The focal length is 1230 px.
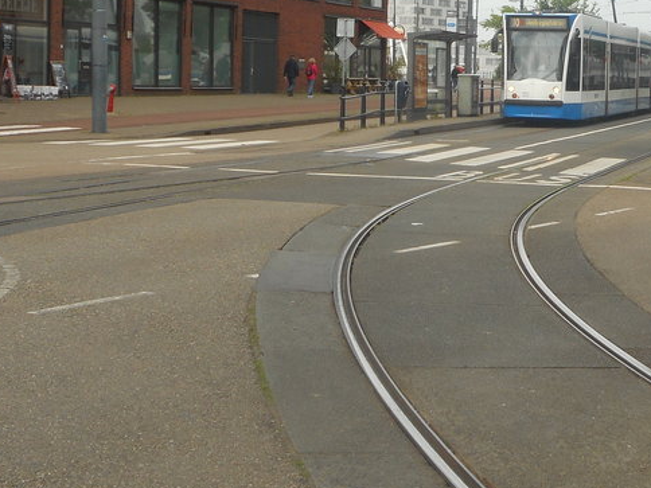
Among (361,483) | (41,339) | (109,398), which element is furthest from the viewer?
(41,339)

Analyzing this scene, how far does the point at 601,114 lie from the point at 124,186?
70.5 feet

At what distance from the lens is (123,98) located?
41.0 m

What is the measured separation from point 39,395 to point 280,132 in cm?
2442

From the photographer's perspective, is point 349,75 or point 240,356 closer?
point 240,356

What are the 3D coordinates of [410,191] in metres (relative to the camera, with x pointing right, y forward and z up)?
(1.14, 16.32, 0.70)

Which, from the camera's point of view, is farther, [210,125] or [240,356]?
[210,125]

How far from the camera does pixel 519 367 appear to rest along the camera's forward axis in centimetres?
684

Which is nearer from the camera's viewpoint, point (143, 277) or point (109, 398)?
point (109, 398)

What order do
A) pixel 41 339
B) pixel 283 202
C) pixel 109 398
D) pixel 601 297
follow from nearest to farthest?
1. pixel 109 398
2. pixel 41 339
3. pixel 601 297
4. pixel 283 202

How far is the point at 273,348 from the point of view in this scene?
706cm

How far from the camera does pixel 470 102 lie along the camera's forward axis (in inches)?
1439

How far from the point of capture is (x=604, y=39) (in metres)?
34.0

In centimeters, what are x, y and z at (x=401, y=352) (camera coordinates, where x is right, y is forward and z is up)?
(45, 719, -63)

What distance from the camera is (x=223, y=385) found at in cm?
626

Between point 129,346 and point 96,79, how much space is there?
21.2 m

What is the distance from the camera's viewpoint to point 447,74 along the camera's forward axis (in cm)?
3622

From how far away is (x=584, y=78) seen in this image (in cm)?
3220

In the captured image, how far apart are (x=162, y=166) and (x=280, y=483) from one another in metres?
14.7

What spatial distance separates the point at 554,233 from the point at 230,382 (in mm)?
6930

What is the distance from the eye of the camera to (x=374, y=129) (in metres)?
30.0

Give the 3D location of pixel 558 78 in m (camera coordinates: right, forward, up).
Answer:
(6.09, 31.45, 4.32)

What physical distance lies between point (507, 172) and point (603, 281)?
10.1m
